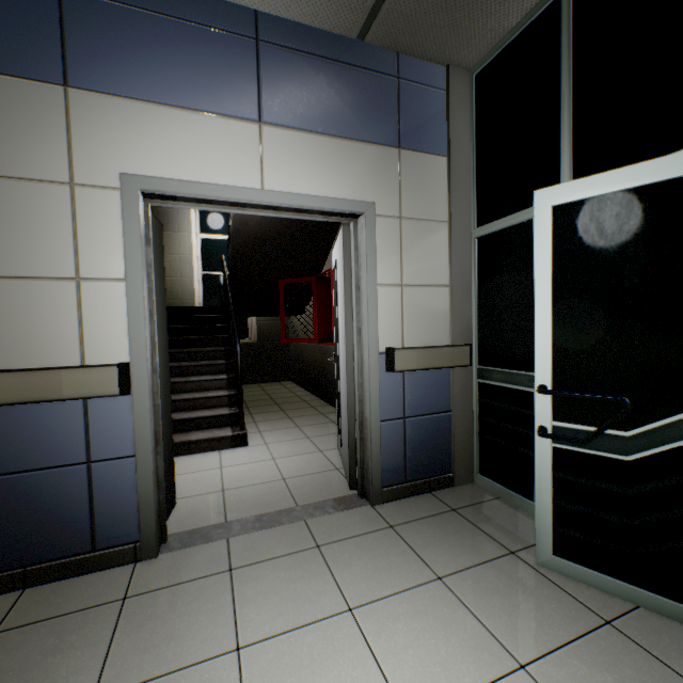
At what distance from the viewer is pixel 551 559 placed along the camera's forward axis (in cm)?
178

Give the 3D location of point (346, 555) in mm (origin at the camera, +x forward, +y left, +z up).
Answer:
(1962, -28, -1229)

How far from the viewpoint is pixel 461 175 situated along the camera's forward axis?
2686mm

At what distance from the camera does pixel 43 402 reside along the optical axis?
1794 mm

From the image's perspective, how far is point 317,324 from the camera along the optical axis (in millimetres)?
5184

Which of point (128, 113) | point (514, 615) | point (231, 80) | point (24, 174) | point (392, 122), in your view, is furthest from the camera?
point (392, 122)

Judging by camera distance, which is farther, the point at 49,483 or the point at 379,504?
the point at 379,504

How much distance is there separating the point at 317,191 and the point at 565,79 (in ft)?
5.18

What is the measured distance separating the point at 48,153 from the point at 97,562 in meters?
2.21

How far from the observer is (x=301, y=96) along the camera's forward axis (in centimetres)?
224

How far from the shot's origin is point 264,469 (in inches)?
126

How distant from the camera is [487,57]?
8.23ft

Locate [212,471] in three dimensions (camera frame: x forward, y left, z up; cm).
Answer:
(319, 120, -121)

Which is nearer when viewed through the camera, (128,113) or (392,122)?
(128,113)

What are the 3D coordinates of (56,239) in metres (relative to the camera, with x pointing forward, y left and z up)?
(1.79, 1.50, 0.54)

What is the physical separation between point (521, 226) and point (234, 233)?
368 cm

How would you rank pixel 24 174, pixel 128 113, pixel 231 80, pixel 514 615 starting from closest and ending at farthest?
pixel 514 615 → pixel 24 174 → pixel 128 113 → pixel 231 80

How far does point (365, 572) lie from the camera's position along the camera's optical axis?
5.98 feet

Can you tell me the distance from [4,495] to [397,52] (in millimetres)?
3662

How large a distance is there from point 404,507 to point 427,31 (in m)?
3.30

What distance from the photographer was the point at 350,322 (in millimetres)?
2654

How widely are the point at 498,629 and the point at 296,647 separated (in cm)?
86

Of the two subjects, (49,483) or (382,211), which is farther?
(382,211)
